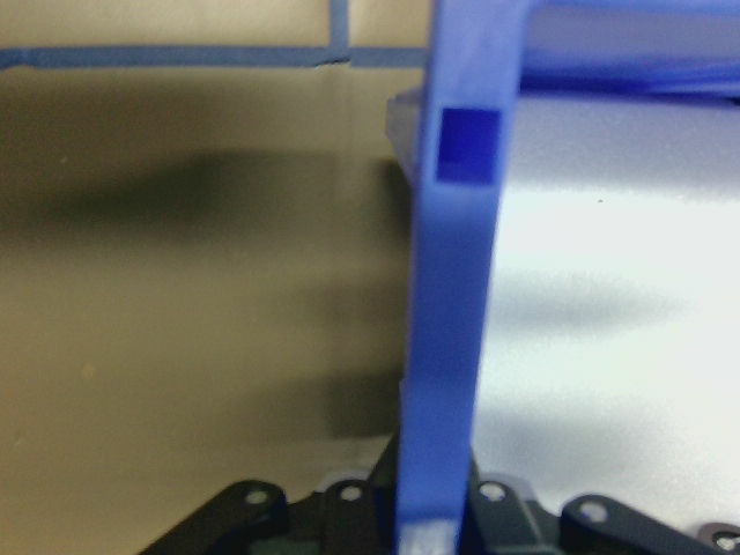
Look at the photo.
camera to pixel column 389, row 22 longer than camera to pixel column 519, row 537? yep
If I drew a straight line from pixel column 254, row 534 to pixel column 30, row 19, how long would it be? [m] Round it. Digits only. 0.21
How far is pixel column 389, row 22 away from pixel column 540, row 526? [m] Round it. Digits only. 0.19
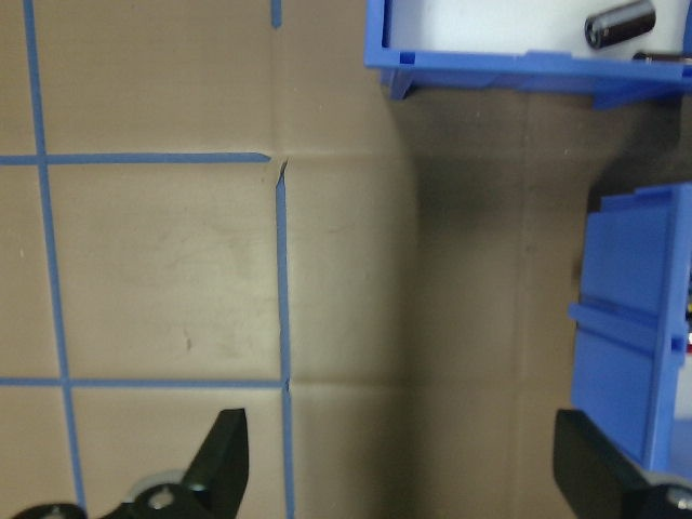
If I drew a straight line from pixel column 184, row 150 to pixel column 47, row 155, how long would it be? [m] Round it. Digits only. 0.13
How far is pixel column 291, row 102 away from pixel column 433, row 462? [m] Round it. Digits only. 0.37
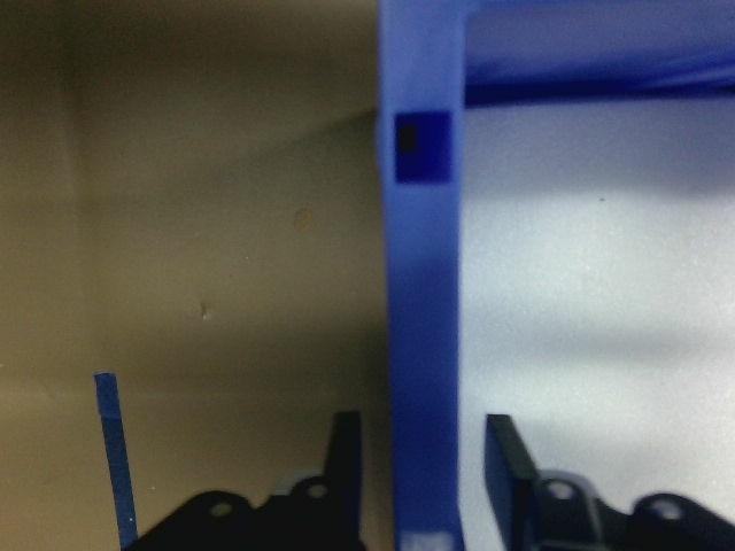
If I drew a straight line from pixel column 44, row 489 to pixel column 612, row 393, how long would it be? [m] Round it. Digits only. 0.24
How far is pixel column 665, row 265 away from pixel column 520, row 183? [m] Round it. Digits only. 0.06
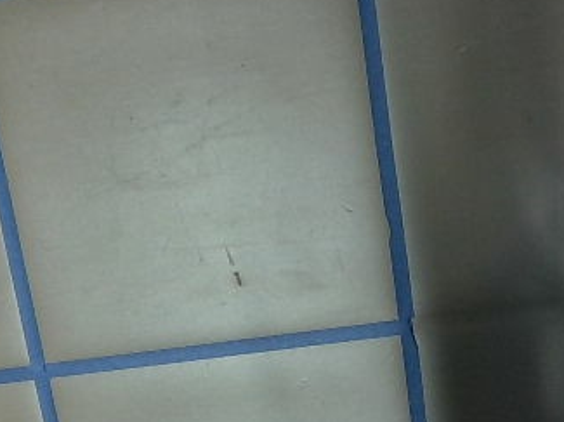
If I drew a straight line from pixel column 533, row 65 to pixel column 516, row 264, how long would it be? [m] Round it. Digits only. 0.11
How far is pixel column 2, row 25 away from pixel column 375, row 311? [m] Round it. Digits only. 0.26
